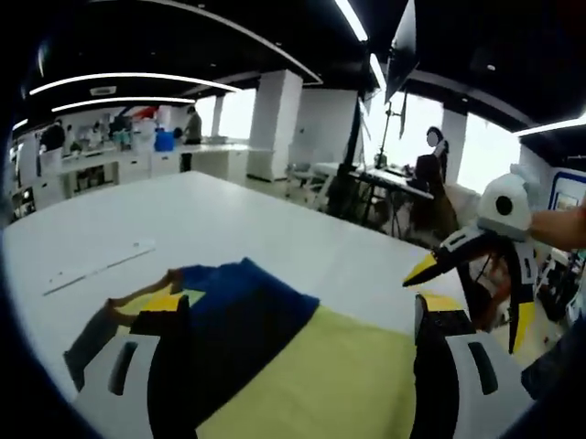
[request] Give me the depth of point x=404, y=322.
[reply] ~8.9 in
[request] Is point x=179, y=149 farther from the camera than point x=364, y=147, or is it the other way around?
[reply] point x=179, y=149
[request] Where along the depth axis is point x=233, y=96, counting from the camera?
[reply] ~194.3 in
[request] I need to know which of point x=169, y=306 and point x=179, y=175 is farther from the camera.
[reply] point x=179, y=175
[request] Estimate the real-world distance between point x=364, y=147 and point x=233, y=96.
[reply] ~237.8 in
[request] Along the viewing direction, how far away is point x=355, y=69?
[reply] ~123.6 in
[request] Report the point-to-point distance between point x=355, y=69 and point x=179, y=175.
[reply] ~161.5 in
